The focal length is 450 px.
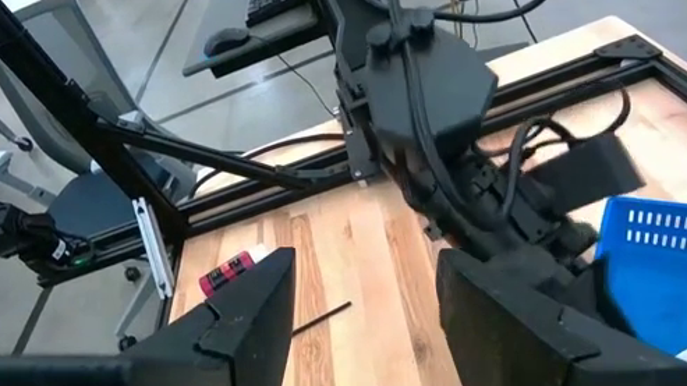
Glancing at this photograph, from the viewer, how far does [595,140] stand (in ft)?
0.81

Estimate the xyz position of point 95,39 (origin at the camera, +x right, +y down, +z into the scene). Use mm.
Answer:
(-826, -510, 1458)

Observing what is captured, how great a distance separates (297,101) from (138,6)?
3260 millimetres

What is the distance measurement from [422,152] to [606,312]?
5.60 inches

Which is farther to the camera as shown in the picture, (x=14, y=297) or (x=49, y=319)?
(x=14, y=297)

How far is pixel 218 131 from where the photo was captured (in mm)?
2607

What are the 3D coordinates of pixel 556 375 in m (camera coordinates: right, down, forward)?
(0.029, 0.025, 0.062)

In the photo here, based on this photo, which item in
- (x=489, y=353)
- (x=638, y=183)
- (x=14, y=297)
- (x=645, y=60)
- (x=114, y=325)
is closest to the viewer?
(x=489, y=353)

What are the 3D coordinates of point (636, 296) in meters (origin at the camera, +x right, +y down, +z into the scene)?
(0.274, 0.097, 0.433)

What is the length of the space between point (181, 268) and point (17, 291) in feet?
7.58

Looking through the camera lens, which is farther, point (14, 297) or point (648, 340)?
point (14, 297)

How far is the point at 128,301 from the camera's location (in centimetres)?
198.1

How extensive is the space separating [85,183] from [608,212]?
163.5 centimetres

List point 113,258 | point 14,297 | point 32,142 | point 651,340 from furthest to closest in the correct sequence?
point 32,142
point 14,297
point 113,258
point 651,340

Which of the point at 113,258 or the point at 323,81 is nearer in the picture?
the point at 113,258

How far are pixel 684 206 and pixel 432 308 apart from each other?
0.825 feet

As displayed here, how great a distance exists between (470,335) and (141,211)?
661mm

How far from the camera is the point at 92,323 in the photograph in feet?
6.50

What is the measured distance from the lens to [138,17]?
14.642ft

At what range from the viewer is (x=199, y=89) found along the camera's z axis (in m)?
3.12

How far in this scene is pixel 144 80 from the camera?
3455mm

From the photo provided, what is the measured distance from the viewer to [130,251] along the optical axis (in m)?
0.73

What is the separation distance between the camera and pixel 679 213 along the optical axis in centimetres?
42.2
